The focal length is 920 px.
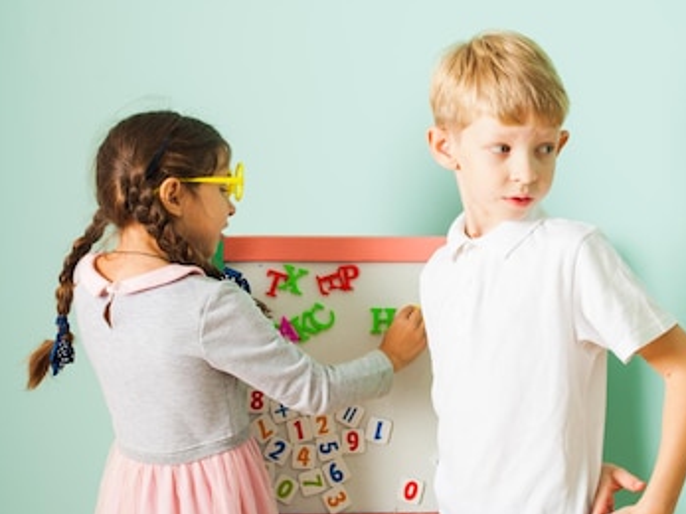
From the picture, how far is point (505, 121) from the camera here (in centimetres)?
113

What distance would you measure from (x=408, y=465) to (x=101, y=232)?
2.01 ft

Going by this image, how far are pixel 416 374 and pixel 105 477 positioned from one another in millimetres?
512

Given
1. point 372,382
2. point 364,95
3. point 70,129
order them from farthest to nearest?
point 70,129
point 364,95
point 372,382

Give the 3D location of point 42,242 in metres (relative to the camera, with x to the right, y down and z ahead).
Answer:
(-0.72, -0.04, 2.20)

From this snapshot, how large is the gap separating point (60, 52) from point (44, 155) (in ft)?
0.80

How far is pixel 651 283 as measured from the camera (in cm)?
152

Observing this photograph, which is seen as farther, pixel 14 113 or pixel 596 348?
pixel 14 113

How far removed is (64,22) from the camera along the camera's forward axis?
83.4 inches

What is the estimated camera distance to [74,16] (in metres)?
2.10

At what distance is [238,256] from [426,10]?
0.60m

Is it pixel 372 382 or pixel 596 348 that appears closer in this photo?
pixel 596 348

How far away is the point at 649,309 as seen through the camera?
1.06 metres

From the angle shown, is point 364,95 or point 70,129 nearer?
point 364,95

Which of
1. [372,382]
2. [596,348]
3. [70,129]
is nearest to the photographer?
[596,348]

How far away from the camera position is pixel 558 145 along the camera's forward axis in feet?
3.89

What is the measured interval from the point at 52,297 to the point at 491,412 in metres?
1.37

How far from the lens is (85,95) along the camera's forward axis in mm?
2106

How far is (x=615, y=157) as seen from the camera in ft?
5.01

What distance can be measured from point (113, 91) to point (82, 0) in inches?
9.0

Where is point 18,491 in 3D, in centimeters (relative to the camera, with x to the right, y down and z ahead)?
(-80, 58, 227)

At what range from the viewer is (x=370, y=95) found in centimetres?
174

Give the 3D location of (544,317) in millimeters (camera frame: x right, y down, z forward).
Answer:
(244, 73, 1107)
